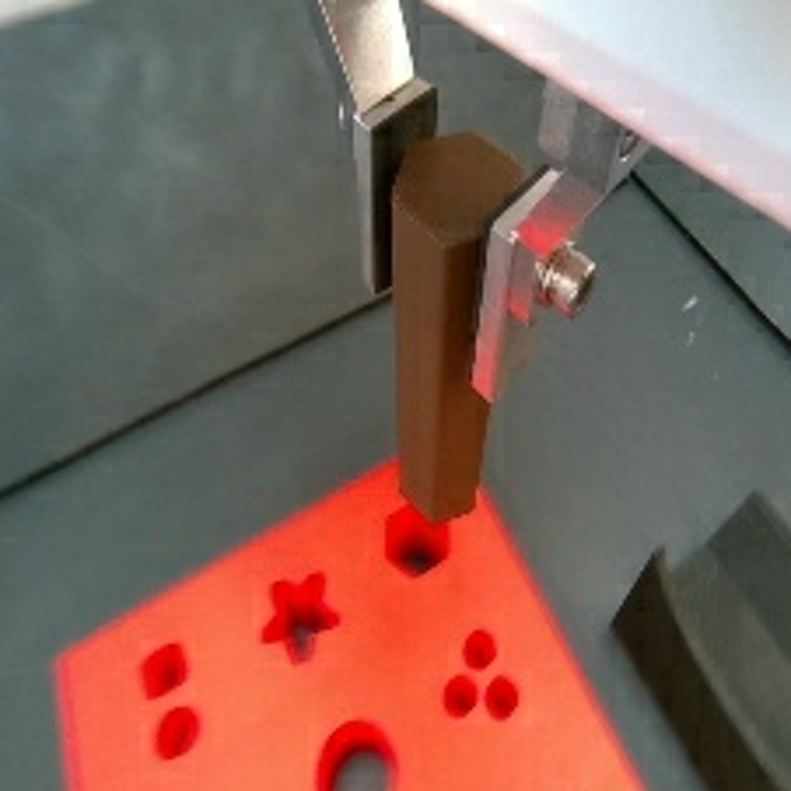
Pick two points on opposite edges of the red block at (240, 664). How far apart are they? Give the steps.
True span ≈ 25.8 cm
Opposite edges: (61, 664), (572, 664)
Span in pixels = 572 - 61 = 511 px
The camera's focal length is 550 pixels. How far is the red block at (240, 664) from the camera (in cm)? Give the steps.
Distance = focal length * true span / span in pixels = 550 * 25.8 / 511 = 27.8 cm
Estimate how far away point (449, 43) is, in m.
0.440
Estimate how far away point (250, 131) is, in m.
0.399
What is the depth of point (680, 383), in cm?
41.8
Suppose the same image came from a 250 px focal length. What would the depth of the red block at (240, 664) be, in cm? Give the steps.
Distance = focal length * true span / span in pixels = 250 * 25.8 / 511 = 12.6 cm
